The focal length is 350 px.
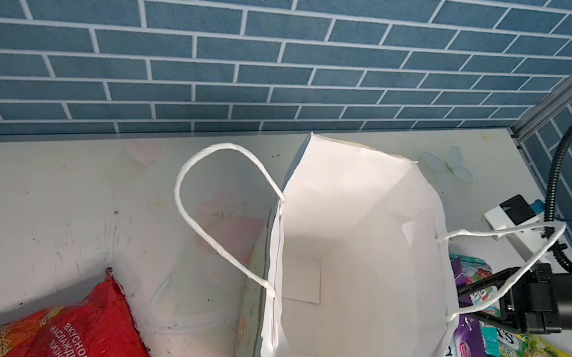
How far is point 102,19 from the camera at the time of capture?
44.1 cm

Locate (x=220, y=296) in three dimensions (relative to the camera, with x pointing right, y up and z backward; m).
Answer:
(-0.094, -0.159, -0.487)

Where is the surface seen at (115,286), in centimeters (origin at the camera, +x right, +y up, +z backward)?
(-20.6, -12.4, -41.5)

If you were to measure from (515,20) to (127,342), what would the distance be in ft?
2.312

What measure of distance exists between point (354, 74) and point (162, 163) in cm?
34.7

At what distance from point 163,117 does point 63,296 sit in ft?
0.966

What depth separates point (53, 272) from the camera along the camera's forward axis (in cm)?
45.5

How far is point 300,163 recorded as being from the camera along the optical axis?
1.158 ft

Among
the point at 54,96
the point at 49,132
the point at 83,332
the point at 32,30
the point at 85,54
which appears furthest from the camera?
the point at 49,132

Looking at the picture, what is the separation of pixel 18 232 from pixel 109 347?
22.0 centimetres

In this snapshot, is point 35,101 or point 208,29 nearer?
point 208,29

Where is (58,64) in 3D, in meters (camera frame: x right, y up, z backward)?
(-0.302, 0.139, -0.479)

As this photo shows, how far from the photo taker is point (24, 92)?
1.646 ft

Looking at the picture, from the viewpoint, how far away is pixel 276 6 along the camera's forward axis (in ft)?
1.552

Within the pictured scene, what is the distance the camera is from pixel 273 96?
61.0 cm

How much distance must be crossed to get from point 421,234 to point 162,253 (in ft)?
1.152

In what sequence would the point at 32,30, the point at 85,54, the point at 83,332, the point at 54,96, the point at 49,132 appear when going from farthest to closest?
the point at 49,132
the point at 54,96
the point at 85,54
the point at 32,30
the point at 83,332

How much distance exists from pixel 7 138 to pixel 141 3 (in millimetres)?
308

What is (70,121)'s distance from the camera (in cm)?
56.3

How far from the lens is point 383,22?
528 millimetres

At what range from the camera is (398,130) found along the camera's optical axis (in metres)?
0.742

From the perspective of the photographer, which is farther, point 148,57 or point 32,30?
point 148,57
